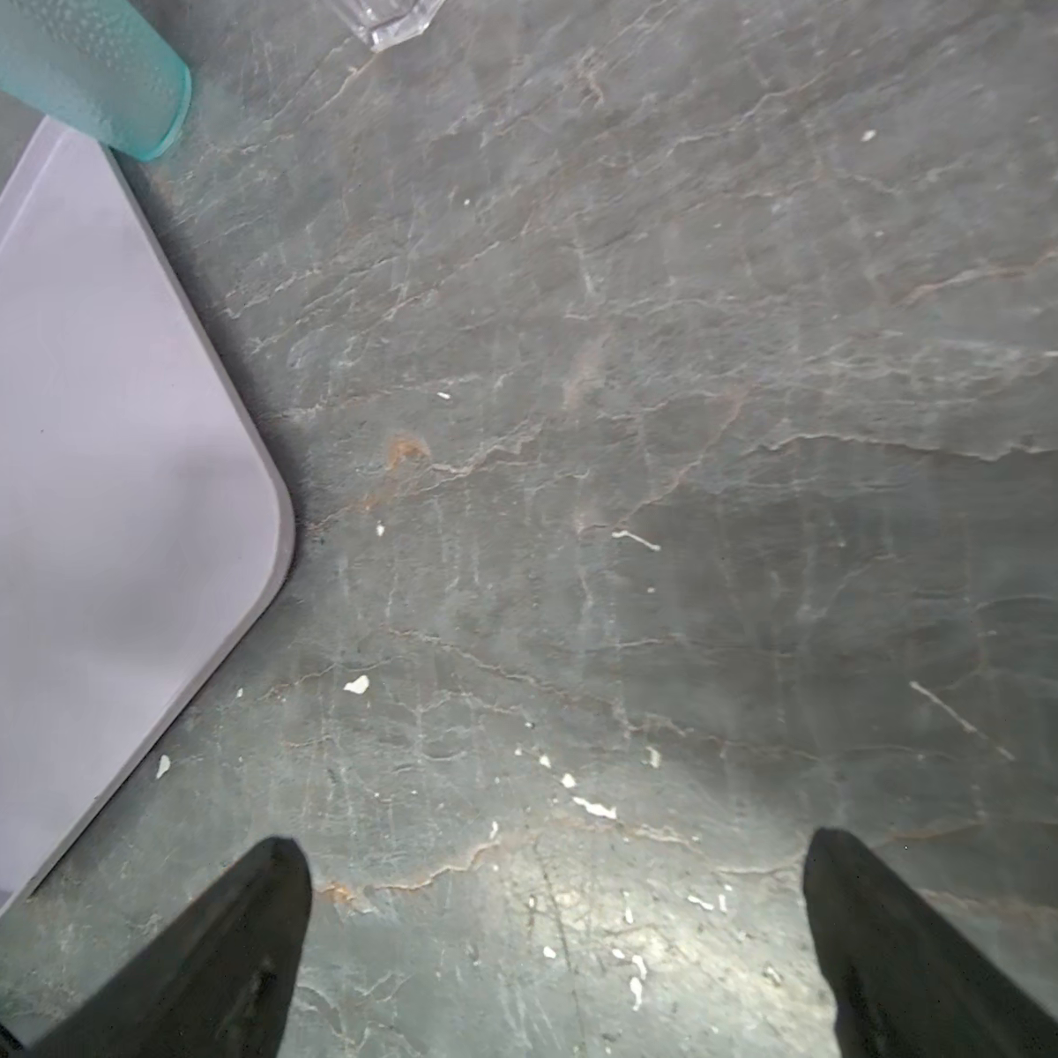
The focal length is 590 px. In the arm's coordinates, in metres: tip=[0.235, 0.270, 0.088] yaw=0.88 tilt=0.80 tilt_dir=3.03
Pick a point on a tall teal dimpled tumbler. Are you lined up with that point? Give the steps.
Tall teal dimpled tumbler: pixel (76, 56)
Spot straight below the gripper: (684, 772)
Offset right in the image: about -0.270 m
Offset up in the image: about 0.294 m
Image right, in the arm's axes = (cos(yaw), sin(yaw)) = (cos(0.88), sin(0.88)) = (0.637, 0.771)
Image up, in the arm's axes = (-sin(yaw), cos(yaw)) = (-0.771, 0.637)
Move = offset right * image right + offset up * image up = -0.270 * (0.637, 0.771) + 0.294 * (-0.771, 0.637) = (-0.399, -0.021) m
New position = tip + move = (0.235, 0.270) + (-0.399, -0.021) = (-0.164, 0.249) m
Length of the move = sqrt((-0.399)^2 + (-0.021)^2) = 0.400 m
Lined up (within 0.02 m)? 0.400 >= 0.02, so no
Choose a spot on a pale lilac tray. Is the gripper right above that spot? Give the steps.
Pale lilac tray: pixel (100, 531)
Spot straight below the gripper: (684, 772)
Offset right in the image: about -0.300 m
Offset up in the image: about 0.085 m
Image right, in the arm's axes = (cos(yaw), sin(yaw)) = (cos(0.88), sin(0.88)) = (0.637, 0.771)
Image up, in the arm's axes = (-sin(yaw), cos(yaw)) = (-0.771, 0.637)
Move = offset right * image right + offset up * image up = -0.300 * (0.637, 0.771) + 0.085 * (-0.771, 0.637) = (-0.257, -0.177) m
New position = tip + move = (0.235, 0.270) + (-0.257, -0.177) = (-0.022, 0.093) m
Length of the move = sqrt((-0.257)^2 + (-0.177)^2) = 0.312 m
Lined up (within 0.02 m)? 0.312 >= 0.02, so no
